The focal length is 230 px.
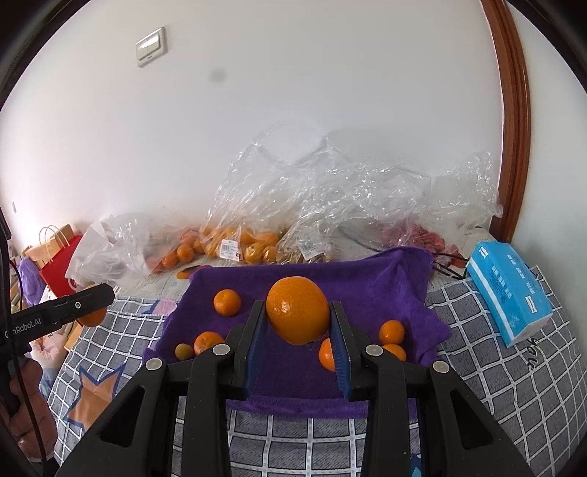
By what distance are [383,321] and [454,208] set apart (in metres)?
0.264

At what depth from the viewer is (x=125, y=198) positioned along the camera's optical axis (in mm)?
496

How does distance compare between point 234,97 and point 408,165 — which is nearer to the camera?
point 234,97

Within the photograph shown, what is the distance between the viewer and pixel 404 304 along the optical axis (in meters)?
0.258

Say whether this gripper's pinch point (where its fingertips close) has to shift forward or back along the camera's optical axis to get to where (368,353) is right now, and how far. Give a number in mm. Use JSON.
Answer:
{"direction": "back", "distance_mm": 57}

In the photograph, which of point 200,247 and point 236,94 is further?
point 200,247

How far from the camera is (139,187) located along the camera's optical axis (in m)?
0.477

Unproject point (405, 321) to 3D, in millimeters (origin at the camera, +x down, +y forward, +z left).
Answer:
(86, 243, -130)

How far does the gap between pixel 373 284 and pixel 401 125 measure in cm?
30.7

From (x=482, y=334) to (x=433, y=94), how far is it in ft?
1.399

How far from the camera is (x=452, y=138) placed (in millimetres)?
348

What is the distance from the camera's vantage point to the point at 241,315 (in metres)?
0.312

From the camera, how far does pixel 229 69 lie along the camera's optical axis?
12.60 inches

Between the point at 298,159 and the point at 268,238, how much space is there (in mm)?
162

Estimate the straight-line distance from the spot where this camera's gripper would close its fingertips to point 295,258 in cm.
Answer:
25.4

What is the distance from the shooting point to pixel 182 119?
380mm

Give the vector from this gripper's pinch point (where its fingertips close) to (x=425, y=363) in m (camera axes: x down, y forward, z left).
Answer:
(0.082, 0.058, -0.132)

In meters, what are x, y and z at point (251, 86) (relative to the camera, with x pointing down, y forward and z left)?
(-0.311, 0.341, 0.089)

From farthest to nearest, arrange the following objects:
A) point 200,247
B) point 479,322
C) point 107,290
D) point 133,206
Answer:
1. point 133,206
2. point 200,247
3. point 479,322
4. point 107,290

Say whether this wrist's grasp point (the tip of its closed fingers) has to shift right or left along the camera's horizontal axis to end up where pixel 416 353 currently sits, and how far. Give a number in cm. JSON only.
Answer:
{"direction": "right", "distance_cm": 12.8}

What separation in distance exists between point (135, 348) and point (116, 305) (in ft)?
0.483

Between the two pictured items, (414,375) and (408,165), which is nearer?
(414,375)

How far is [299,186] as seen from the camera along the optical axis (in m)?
0.389

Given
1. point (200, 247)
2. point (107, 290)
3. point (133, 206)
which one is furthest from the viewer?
point (133, 206)

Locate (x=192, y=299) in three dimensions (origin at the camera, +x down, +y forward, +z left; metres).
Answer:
(0.076, 0.317, 0.163)

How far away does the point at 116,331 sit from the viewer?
11.86 inches

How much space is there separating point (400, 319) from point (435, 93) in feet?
1.388
